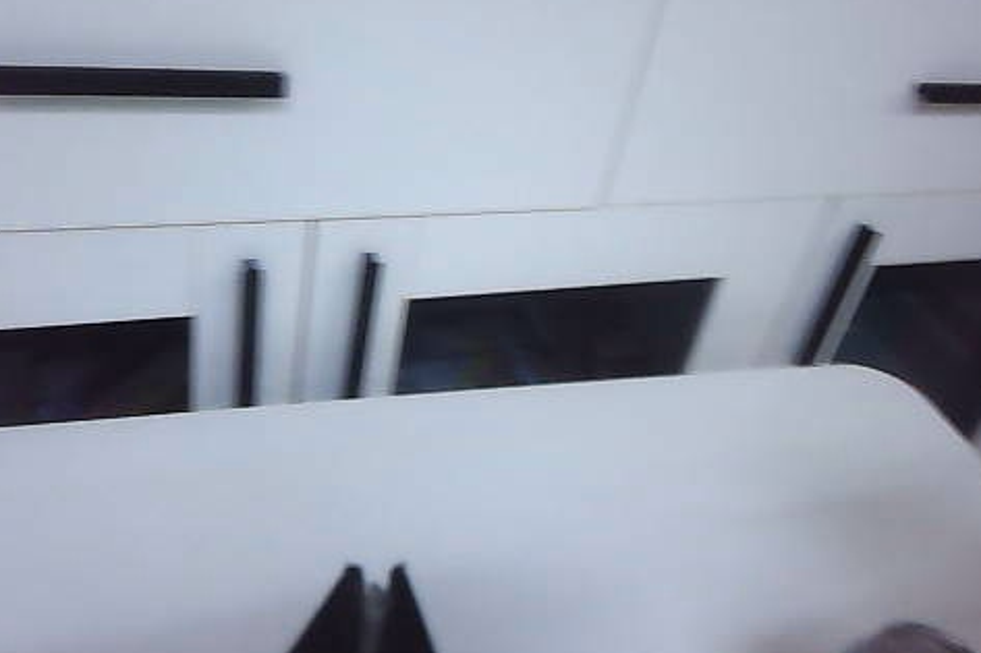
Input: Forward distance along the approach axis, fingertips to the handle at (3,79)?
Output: Approx. 14.9 inches.
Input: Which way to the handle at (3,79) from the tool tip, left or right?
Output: Left.
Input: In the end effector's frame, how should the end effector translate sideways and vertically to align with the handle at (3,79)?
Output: Left 8.8 inches, down 3.4 inches.
